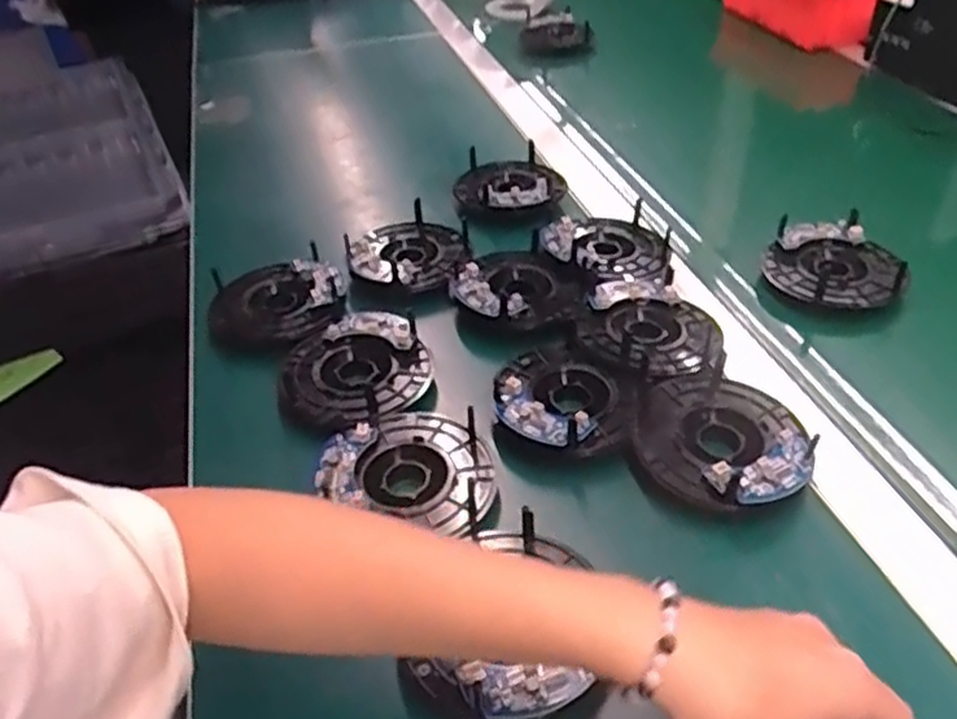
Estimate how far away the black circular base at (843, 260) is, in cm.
59.6
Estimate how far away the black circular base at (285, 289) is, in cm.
58.2
